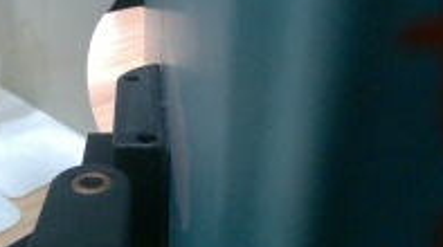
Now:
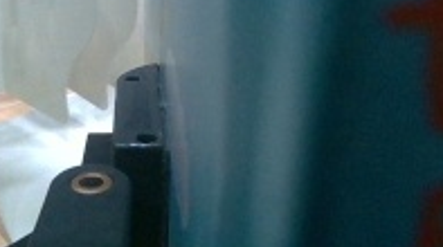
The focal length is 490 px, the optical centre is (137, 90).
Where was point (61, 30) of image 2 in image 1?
out of view
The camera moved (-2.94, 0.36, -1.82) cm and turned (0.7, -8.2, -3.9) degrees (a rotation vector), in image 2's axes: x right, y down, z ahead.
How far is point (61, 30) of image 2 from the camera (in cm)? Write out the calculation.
Same point in image 1: out of view, so can't triangulate
Depth: about 32.9 cm
